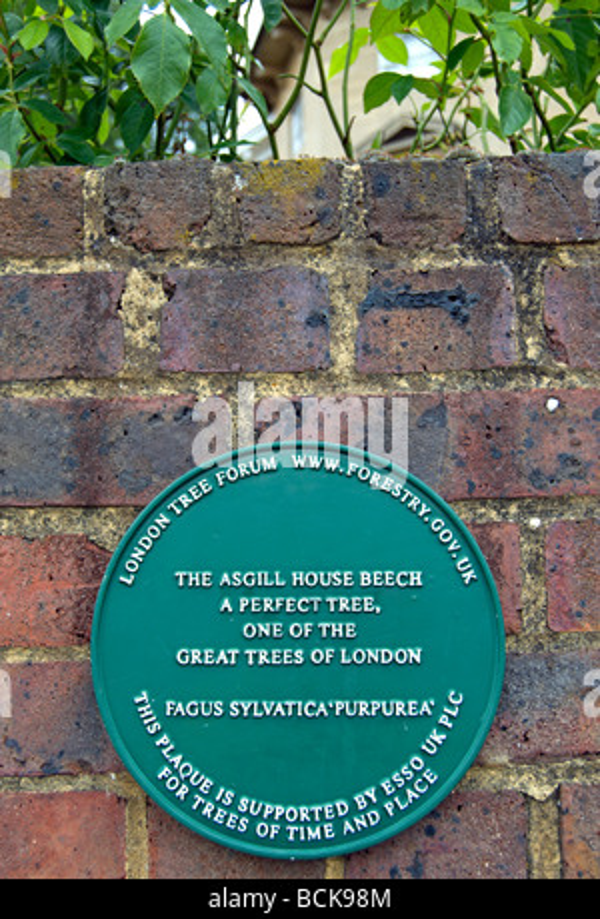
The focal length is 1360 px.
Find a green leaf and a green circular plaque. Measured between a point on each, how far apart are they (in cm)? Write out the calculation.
Green leaf: pixel (161, 60), depth: about 81.1 cm
Green circular plaque: pixel (297, 652), depth: about 82.0 cm
Difference across the image: about 36.4 cm
Depth difference = 82.0 - 81.1 = 0.9 cm
Total distance = sqrt(difference across the image^2 + depth difference^2) = sqrt(36.4^2 + 0.9^2) = 36.4 cm
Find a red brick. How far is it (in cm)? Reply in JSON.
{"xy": [455, 844], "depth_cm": 81.8}
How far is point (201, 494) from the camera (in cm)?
82.9
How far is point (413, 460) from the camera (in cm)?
84.2
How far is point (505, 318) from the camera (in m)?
0.849
